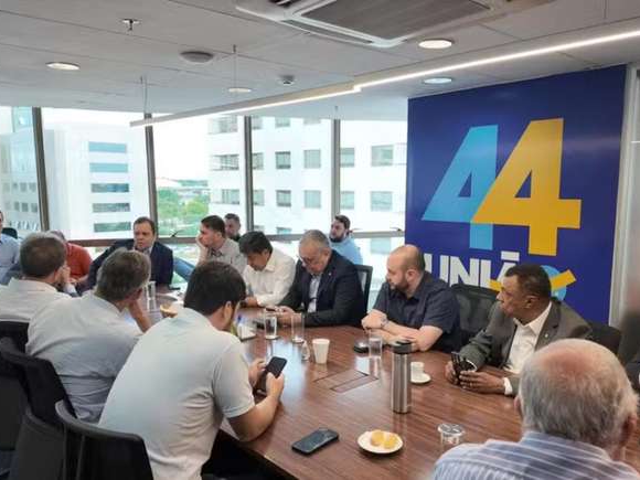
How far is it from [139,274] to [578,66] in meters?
3.62

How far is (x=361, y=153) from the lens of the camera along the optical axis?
7384mm

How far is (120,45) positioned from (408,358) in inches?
108

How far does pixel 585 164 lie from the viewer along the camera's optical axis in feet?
13.3

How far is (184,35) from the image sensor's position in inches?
119

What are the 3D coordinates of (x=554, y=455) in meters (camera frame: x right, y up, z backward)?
(0.47, -0.43, -0.99)

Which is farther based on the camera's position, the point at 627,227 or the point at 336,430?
the point at 627,227

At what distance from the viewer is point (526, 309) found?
2224mm

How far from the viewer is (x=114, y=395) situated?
5.13ft

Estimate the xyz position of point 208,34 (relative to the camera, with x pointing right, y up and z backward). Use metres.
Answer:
(-0.68, 1.24, -3.00)

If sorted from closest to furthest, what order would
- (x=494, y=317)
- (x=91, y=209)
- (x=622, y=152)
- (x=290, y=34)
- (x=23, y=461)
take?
1. (x=23, y=461)
2. (x=494, y=317)
3. (x=290, y=34)
4. (x=622, y=152)
5. (x=91, y=209)

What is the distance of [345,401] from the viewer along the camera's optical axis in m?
1.91

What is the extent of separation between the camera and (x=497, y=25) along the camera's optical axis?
285 cm

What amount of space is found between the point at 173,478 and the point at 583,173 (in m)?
3.86

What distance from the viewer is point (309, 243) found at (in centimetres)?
333

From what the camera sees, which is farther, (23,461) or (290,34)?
(290,34)

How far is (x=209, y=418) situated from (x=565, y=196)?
367 centimetres

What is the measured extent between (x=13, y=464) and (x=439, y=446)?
1737 millimetres

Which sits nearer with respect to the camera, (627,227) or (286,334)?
(286,334)

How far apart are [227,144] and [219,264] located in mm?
5319

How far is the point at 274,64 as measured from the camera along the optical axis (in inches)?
147

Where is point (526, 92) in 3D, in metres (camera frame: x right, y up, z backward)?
(1.82, 1.30, -4.36)

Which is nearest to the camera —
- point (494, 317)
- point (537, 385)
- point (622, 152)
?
point (537, 385)
